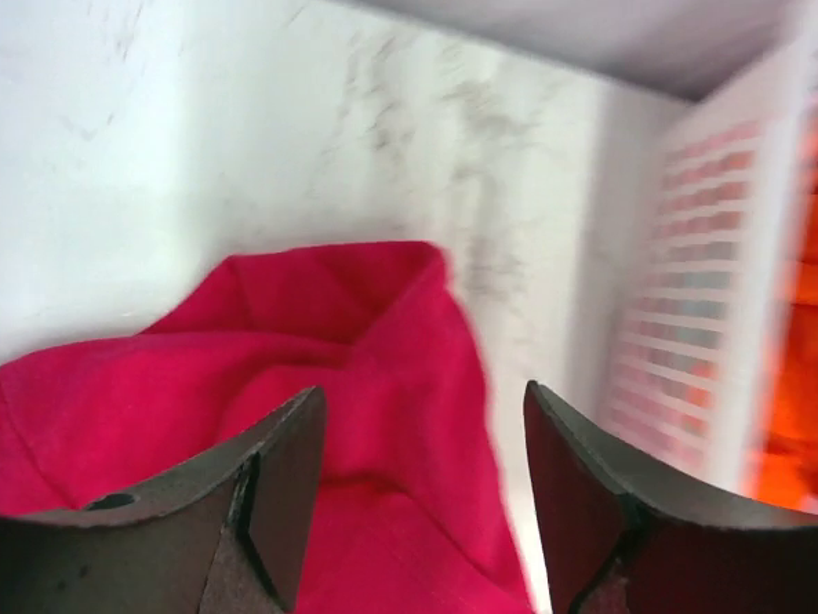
Q: Determine how far the end effector tips are from the red cloth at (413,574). Use centimetres.
A: about 10.5 centimetres
